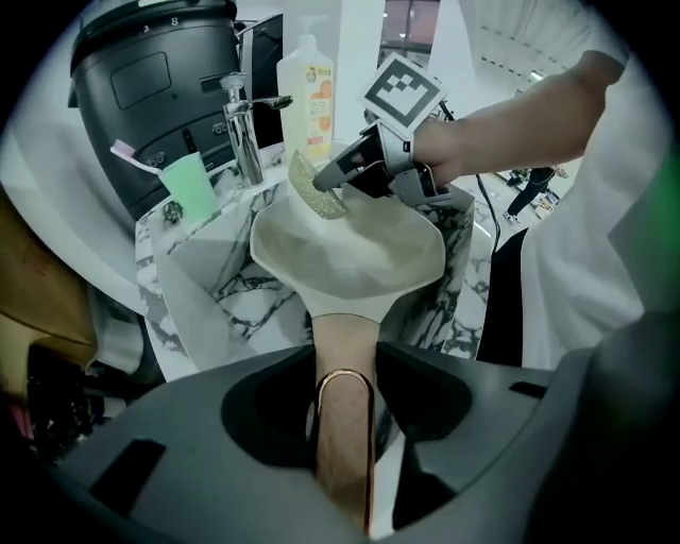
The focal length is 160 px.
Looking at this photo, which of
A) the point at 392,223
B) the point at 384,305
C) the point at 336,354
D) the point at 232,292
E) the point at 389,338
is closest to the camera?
the point at 336,354

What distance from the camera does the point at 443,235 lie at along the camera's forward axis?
1.019ft

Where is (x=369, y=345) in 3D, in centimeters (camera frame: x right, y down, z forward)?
(1.8, 5.0, 9.8)

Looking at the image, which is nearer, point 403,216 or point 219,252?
point 219,252

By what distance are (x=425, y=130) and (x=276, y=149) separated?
318mm

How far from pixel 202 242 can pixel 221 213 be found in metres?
0.058

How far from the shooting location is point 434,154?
0.446 feet

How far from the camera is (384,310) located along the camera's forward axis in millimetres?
138

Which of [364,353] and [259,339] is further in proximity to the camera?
[259,339]

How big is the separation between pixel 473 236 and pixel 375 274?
0.180 m

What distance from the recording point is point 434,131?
0.397ft

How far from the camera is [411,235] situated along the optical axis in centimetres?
30.3

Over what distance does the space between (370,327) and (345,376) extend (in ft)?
0.129

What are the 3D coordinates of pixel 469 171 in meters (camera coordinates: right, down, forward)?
(0.146, -0.112, 0.138)

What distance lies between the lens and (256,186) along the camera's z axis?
26.4 centimetres

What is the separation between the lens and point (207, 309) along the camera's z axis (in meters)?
0.249

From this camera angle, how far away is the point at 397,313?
0.263 metres

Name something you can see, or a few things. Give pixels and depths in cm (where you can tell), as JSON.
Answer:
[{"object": "black appliance", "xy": [159, 75]}, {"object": "toothbrush", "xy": [125, 151]}, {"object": "cream pan", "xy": [350, 239], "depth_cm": 35.9}, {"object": "silvery mesh scrubber", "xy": [316, 191]}]
